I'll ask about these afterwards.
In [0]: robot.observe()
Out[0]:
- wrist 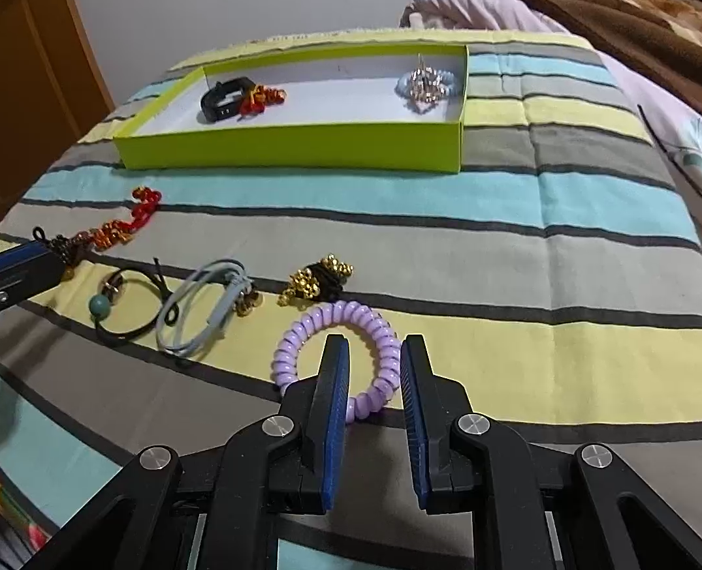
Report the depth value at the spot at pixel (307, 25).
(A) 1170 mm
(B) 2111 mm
A
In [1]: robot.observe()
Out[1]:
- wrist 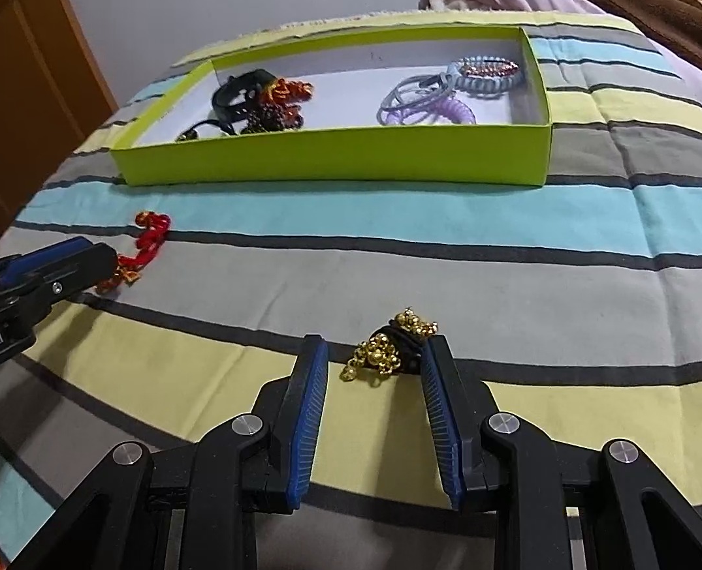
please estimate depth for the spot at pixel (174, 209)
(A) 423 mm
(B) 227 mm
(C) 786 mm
B
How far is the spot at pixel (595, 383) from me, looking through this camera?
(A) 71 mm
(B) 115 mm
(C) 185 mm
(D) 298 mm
B
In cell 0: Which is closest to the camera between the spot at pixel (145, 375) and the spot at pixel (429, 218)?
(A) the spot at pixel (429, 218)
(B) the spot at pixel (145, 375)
B
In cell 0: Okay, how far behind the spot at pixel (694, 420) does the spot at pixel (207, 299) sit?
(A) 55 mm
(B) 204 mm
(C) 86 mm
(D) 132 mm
C
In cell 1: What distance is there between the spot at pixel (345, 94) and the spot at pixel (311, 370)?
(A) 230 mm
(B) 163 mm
A
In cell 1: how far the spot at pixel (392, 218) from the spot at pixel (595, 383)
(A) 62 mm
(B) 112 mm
B
